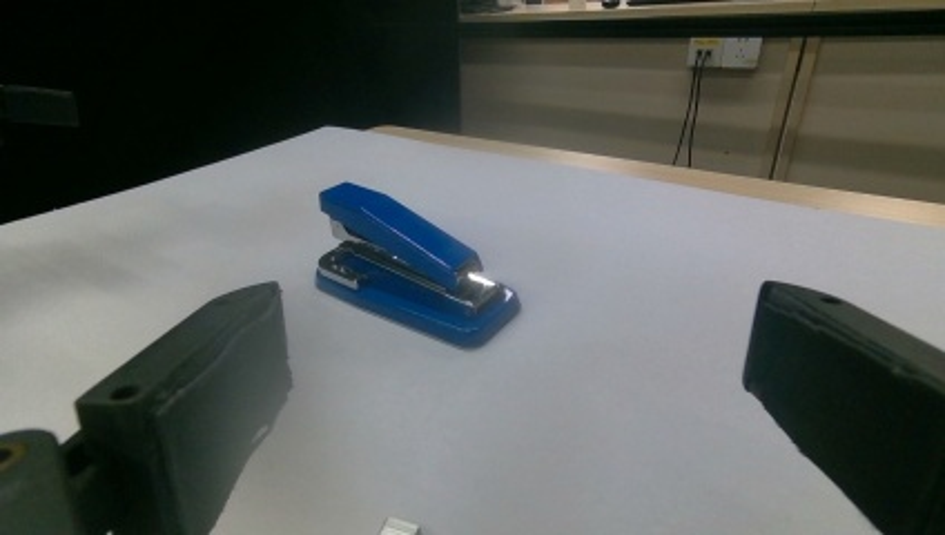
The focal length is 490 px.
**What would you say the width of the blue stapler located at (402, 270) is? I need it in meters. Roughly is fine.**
Looks like 0.06 m.

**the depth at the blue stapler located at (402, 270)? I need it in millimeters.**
280 mm, roughly.

